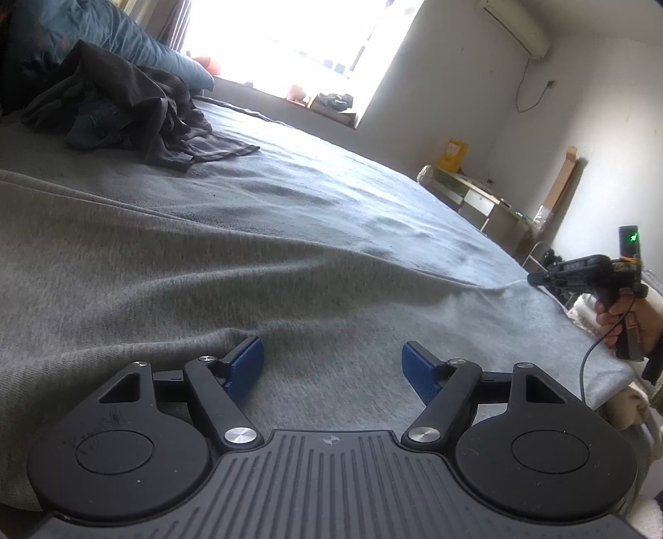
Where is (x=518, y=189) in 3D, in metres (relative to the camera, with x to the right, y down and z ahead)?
(1.415, -0.650, 2.021)

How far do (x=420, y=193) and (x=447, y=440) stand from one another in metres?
1.21

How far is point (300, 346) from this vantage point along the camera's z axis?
17.1 cm

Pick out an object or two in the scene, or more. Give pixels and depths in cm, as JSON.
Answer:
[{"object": "bed", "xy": [331, 199], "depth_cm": 49.4}]

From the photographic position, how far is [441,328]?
243 millimetres

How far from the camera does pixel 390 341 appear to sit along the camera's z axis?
7.96 inches

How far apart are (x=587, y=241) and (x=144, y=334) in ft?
7.10

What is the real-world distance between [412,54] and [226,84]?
4.354 feet

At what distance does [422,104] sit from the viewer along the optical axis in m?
2.02

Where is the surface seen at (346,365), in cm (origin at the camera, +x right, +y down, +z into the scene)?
(0.7, 5.2, 17.2)

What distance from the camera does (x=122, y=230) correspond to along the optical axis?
0.17 m

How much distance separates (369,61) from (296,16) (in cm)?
72.6

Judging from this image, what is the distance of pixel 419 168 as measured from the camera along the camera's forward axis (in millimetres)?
2288

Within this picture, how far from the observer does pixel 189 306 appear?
0.16m

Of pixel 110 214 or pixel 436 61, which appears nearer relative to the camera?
pixel 110 214

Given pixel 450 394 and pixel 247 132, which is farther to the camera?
pixel 247 132

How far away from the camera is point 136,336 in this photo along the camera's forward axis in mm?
124

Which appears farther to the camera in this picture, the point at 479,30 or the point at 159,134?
the point at 479,30
